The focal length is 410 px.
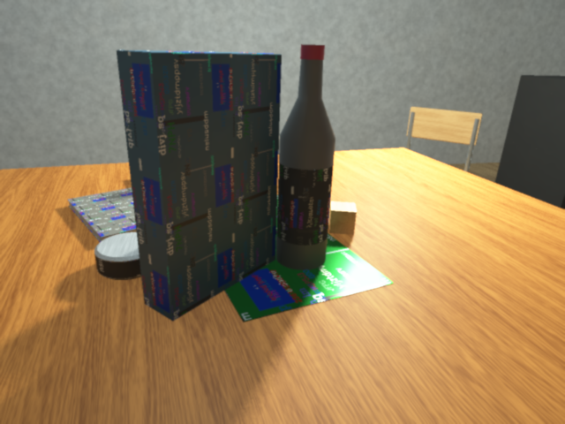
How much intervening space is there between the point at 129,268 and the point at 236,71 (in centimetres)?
29.1

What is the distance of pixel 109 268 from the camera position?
1.759 feet

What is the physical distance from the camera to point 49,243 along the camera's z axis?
0.638 m

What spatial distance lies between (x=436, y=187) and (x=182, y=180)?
721 millimetres

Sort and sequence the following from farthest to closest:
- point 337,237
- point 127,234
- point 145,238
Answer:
point 337,237 > point 127,234 > point 145,238

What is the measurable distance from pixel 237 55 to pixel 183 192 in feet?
0.525

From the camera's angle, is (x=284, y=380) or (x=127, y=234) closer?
(x=284, y=380)

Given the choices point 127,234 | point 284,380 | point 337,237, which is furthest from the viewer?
point 337,237

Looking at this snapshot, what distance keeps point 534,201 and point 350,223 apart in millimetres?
485

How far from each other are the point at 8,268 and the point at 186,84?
390 millimetres

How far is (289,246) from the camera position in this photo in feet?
1.894

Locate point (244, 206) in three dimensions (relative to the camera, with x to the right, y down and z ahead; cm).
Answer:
(-4.9, -0.7, 51.8)

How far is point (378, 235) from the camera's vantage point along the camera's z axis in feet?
2.320

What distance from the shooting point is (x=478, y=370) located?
41.3 cm

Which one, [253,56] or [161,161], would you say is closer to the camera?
[161,161]

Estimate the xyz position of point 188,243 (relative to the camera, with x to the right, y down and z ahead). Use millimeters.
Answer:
(-105, 35, 455)

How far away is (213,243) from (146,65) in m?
0.212

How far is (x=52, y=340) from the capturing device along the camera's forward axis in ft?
1.419

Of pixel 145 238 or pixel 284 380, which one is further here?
pixel 145 238

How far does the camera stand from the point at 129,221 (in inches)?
27.19

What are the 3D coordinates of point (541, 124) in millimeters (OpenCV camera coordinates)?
(1282, -430, 2008)

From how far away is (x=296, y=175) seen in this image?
1.756 ft

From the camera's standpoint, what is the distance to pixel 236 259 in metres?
0.532
